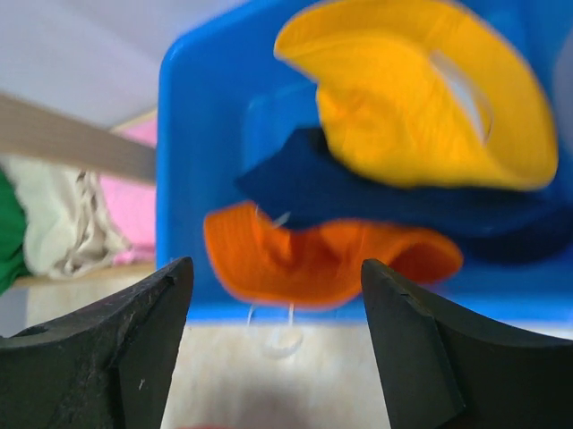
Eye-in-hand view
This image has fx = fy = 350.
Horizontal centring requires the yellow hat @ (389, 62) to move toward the left.
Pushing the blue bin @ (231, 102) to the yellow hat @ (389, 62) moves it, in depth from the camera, closer
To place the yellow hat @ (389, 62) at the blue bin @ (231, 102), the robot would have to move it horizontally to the left in the image.
